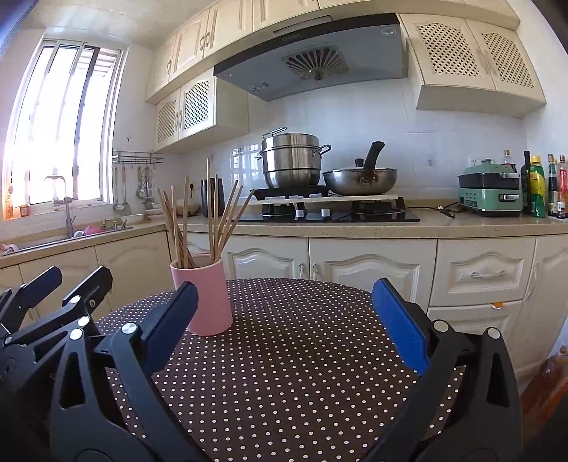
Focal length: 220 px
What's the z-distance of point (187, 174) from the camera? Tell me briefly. Somewhere near 1.778 metres.
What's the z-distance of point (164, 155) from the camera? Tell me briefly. Somewhere near 1.595 metres.
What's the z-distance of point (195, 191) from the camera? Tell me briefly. Somewhere near 1.752 metres.
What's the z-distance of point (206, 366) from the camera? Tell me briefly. Somewhere near 0.214 metres.
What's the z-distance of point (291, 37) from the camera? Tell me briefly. Somewhere near 0.691 metres.
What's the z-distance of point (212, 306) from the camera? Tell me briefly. Somewhere near 0.285 metres.
